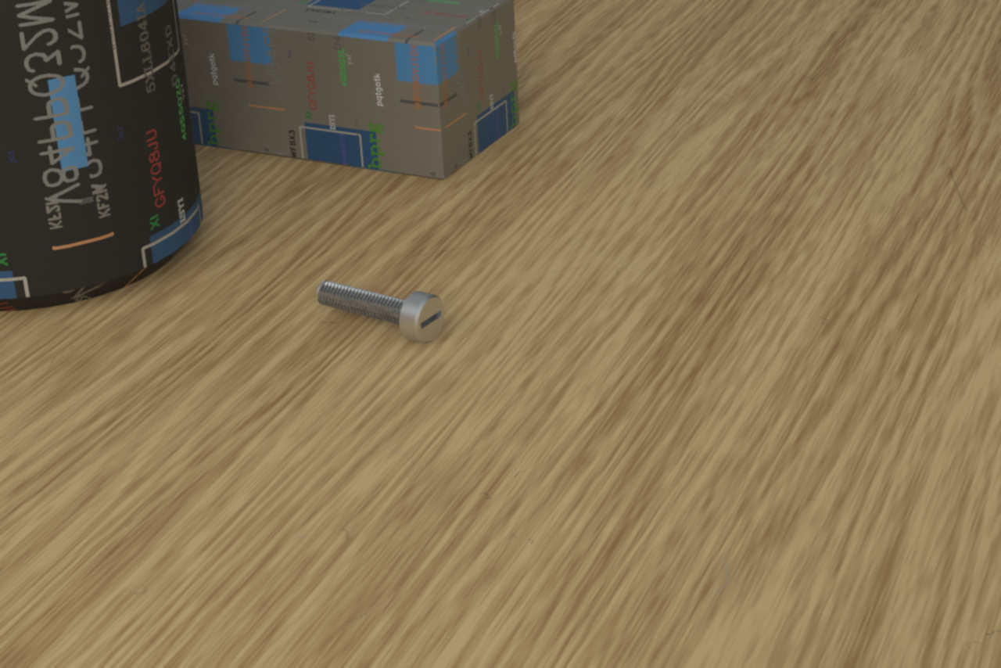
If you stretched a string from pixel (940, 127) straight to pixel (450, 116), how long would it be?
13.9 cm.
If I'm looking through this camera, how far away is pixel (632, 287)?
46.5 cm.
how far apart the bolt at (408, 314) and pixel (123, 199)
7.9 cm.
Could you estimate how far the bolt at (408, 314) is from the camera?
43.7 cm.
